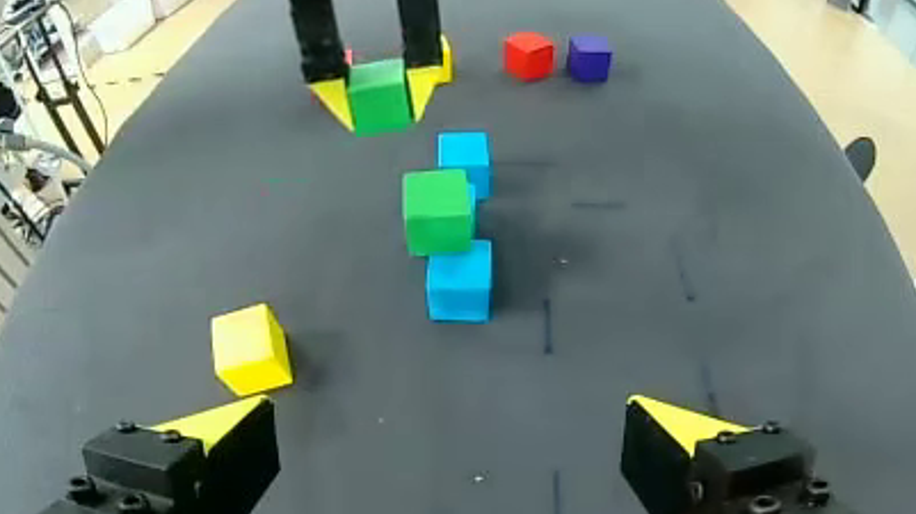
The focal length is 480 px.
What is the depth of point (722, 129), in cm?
35.3
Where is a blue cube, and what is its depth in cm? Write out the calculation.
Position in the image: (460, 279)
Opposite edges: (428, 280), (492, 280)
Size in the image = 492 − 428 = 64 px
Real size ≈ 3.0 cm
Depth = focal length × real size / size in the image = 480 × 3.0 / 64 = 22.5 cm
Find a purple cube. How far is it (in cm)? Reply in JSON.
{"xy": [592, 55], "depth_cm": 37.3}
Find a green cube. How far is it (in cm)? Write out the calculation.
Position in the image: (435, 195)
Opposite edges: (435, 172), (441, 252)
Size in the image = √((441 − 435)² + (252 − 172)²) = 80 px
Real size ≈ 3.8 cm
Depth = focal length × real size / size in the image = 480 × 3.8 / 80 = 22.8 cm
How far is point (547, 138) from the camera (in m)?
0.340
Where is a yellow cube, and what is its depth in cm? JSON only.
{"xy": [252, 355], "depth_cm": 19.7}
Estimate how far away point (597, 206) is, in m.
0.296
